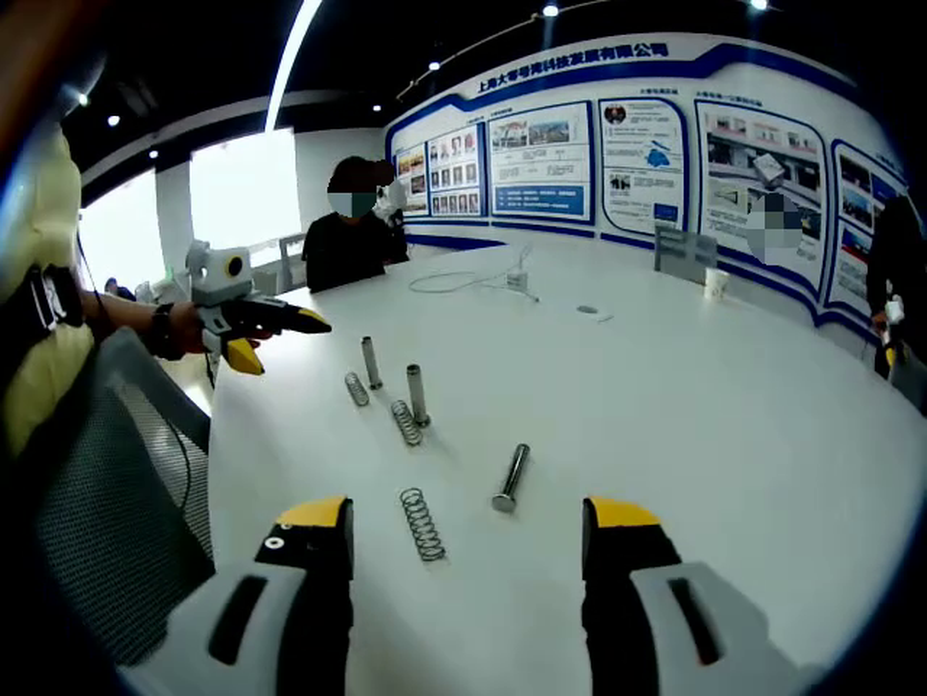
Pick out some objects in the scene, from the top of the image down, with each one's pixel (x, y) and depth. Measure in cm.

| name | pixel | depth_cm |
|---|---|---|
| gray mesh chair | [685, 255] | 138.2 |
| gray mesh chair | [293, 270] | 159.6 |
| white paper cup | [714, 286] | 58.6 |
| metal pin | [414, 379] | 24.6 |
| metal pin | [375, 382] | 32.3 |
| metal spring | [355, 387] | 31.2 |
| metal spring | [401, 413] | 27.2 |
| metal pin | [504, 500] | 18.6 |
| metal spring | [426, 540] | 16.9 |

